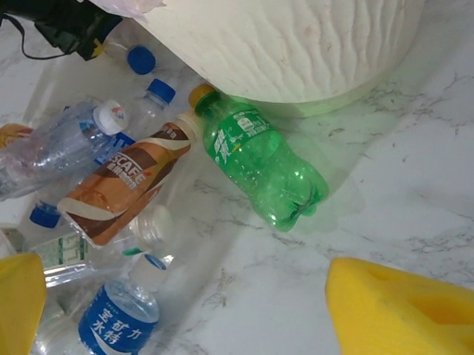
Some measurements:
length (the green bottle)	0.146 m
